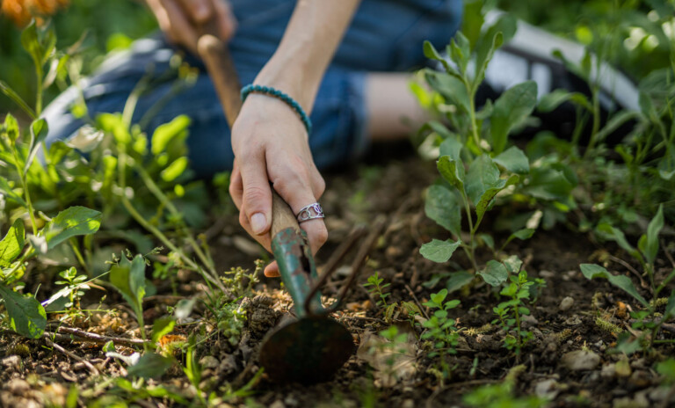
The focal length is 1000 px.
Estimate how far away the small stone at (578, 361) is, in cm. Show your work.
Endpoints: (561, 361), (600, 359)
Actual size: about 2.6 cm
Size in pixels = sqrt((600 - 561)^2 + (361 - 359)^2) = 39 px
Distance from the camera = focal length * actual size / size in pixels = 1000 * 2.6 / 39 = 66.7 cm
